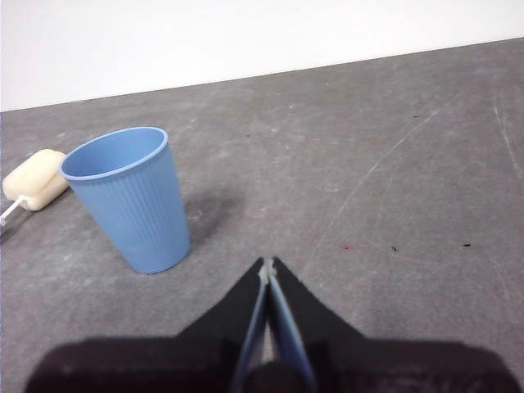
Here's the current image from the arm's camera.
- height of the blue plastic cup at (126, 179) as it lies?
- about 106 mm
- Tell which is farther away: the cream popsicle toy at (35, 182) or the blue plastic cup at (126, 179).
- the cream popsicle toy
